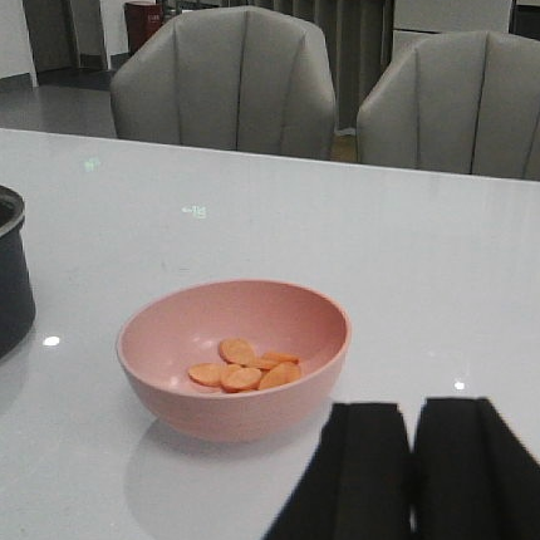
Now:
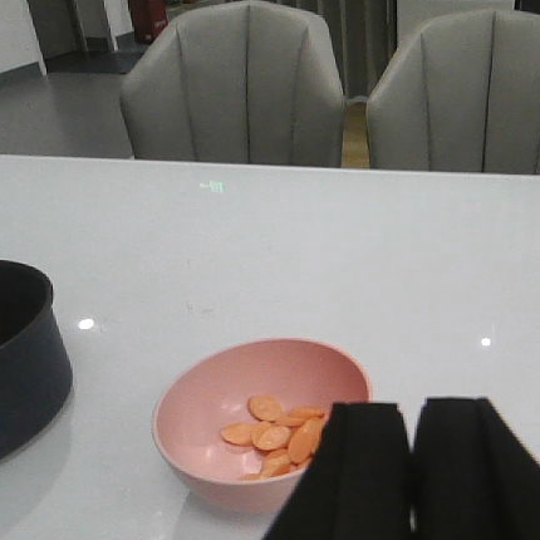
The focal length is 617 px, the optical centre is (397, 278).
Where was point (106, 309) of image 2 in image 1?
[76, 263]
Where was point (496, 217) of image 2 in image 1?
[483, 211]
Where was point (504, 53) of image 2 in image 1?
[496, 73]
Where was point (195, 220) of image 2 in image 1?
[177, 192]
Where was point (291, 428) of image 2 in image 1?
[264, 370]
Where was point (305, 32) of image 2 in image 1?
[302, 39]
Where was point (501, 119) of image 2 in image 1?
[490, 137]
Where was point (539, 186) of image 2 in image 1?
[526, 188]
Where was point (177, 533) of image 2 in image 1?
[133, 462]
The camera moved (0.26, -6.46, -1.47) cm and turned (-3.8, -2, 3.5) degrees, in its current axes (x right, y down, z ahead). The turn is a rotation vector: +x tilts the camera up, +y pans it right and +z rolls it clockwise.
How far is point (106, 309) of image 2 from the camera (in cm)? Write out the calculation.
In image 1: (76, 263)
Lens distortion: small
Corrected for the turn = (76, 263) rotated by (3.8, 2, -3.5) degrees = (101, 241)
Disparity in y = 241 - 309 = -68 px
Pixels from centre = 241 - 278 = -37 px
Depth = (focal length · move down - pixels from centre · move ahead) / disparity = (617 · (-6.46) - (-37) · (-1.47)) / (-68) = (-3985.82 - 54.39) / (-68) = -4040.21 / (-68) = 59.4 cm
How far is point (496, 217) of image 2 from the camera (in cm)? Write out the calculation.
In image 1: (483, 211)
Lens distortion: small
Corrected for the turn = (483, 211) rotated by (3.8, 2, -3.5) degrees = (500, 163)
Disparity in y = 163 - 217 = -54 px
Pixels from centre = 163 - 278 = -115 px
Depth = (focal length · move down - pixels from centre · move ahead) / disparity = (617 · (-6.46) - (-115) · (-1.47)) / (-54) = (-3985.82 - 169.05) / (-54) = -4154.87 / (-54) = 76.9 cm
